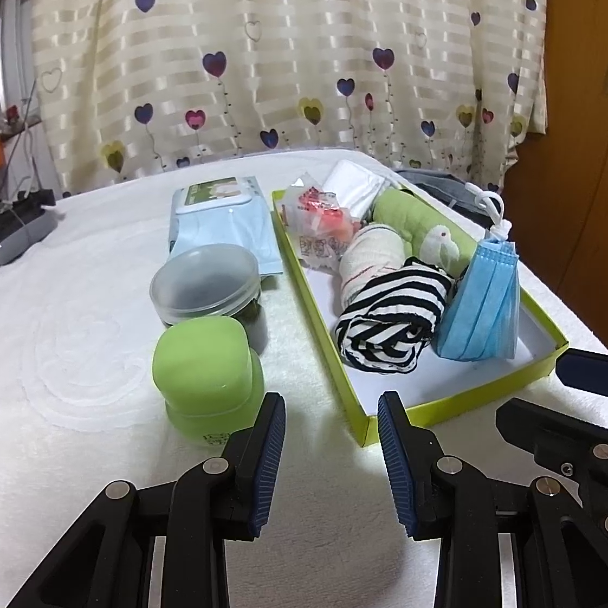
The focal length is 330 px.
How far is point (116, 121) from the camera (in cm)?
50.9
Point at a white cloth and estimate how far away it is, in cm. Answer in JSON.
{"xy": [48, 336], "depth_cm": 22.3}
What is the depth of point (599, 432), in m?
0.073
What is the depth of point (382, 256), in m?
0.221
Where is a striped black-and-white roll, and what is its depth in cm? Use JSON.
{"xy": [391, 319], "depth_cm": 18.3}
